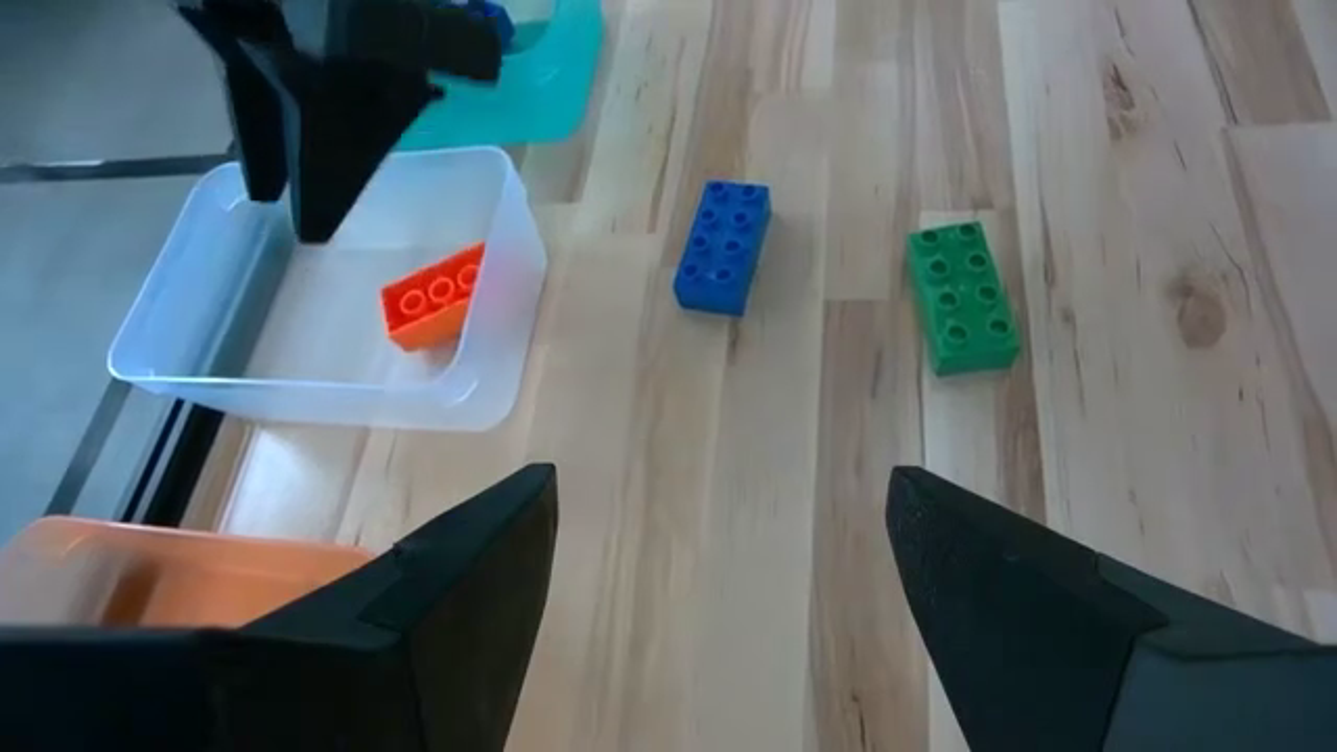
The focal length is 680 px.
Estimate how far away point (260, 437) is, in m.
0.350
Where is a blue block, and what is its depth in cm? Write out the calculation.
Location: (723, 247)
Endpoints: (704, 312), (741, 182)
Span in pixels = √((741 − 704)² + (312 − 182)²) = 135 px
True span ≈ 6.6 cm
Depth = focal length × true span ÷ span in pixels = 680 × 6.6 ÷ 135 = 33.2 cm
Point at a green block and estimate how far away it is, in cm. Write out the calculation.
Location: (962, 297)
Endpoints: (945, 225), (979, 370)
Span in pixels = √((979 − 945)² + (370 − 225)²) = 149 px
True span ≈ 6.6 cm
Depth = focal length × true span ÷ span in pixels = 680 × 6.6 ÷ 149 = 30.1 cm
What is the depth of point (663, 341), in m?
0.323
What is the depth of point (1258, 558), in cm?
23.4
